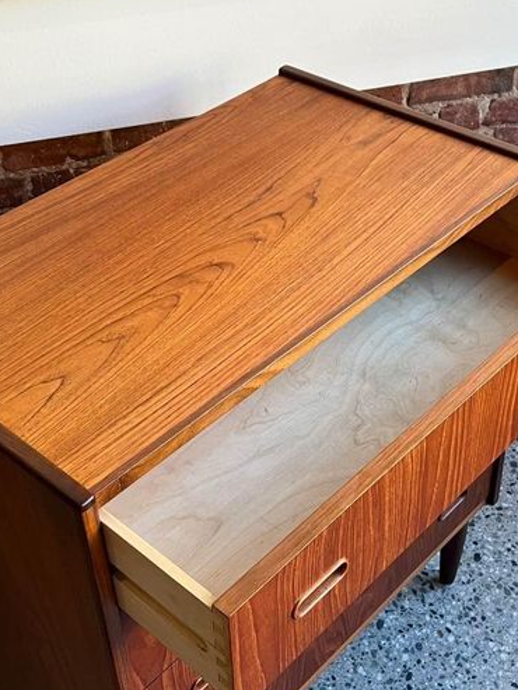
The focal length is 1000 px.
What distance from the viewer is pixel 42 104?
57.7 inches

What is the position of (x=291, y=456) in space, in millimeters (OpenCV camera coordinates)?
(35, 120, 1085)

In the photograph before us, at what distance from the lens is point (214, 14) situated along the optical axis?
148cm

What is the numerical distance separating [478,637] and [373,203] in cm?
77

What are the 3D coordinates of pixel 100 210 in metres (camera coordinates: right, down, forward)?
(-0.19, -0.16, 1.18)

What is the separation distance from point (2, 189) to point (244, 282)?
2.03 feet

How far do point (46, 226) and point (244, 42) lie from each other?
0.55 m

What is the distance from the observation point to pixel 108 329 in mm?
1011

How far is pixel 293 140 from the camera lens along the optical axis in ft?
4.29

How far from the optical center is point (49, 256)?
110 centimetres

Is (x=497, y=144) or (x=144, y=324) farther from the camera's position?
(x=497, y=144)

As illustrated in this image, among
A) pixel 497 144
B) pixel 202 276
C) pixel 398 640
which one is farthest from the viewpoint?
pixel 398 640

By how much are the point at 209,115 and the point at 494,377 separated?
0.58 m

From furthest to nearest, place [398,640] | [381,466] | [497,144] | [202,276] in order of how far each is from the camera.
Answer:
[398,640]
[497,144]
[202,276]
[381,466]

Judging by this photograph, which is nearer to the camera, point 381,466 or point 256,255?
point 381,466

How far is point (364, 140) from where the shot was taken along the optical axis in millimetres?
1305

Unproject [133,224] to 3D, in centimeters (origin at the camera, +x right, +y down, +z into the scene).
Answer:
(-14, -14, 116)

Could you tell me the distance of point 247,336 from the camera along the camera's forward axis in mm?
999

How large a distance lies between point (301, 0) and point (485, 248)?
492mm

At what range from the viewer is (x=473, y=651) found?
5.16 ft

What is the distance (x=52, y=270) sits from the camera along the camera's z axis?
1.08 metres

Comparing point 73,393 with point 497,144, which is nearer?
point 73,393

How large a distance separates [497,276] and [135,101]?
61 cm
